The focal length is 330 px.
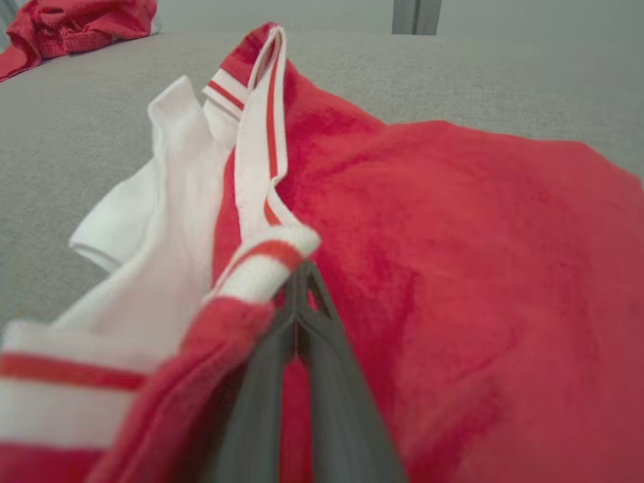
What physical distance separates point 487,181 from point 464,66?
16.8 centimetres

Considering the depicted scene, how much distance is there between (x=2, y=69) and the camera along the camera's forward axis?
390 millimetres

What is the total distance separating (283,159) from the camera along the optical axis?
0.457 feet

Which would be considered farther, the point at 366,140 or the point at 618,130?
the point at 618,130

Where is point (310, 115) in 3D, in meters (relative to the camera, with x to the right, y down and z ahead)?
(-0.005, -0.062, 0.162)

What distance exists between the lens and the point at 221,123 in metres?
0.164

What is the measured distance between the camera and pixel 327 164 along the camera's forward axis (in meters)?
0.150

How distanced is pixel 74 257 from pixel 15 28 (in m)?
0.403

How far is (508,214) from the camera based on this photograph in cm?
13.5

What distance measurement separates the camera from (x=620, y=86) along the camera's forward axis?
23.7cm

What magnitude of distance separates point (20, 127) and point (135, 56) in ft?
0.483

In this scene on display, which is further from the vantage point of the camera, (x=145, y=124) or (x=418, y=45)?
(x=418, y=45)

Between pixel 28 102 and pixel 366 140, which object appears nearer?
pixel 366 140

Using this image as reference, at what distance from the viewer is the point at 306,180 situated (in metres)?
0.148

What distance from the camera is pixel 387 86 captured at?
24.7 cm

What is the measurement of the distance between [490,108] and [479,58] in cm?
7.9

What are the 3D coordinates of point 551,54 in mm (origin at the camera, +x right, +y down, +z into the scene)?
(180, -148, 274)

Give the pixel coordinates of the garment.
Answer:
(457,235)
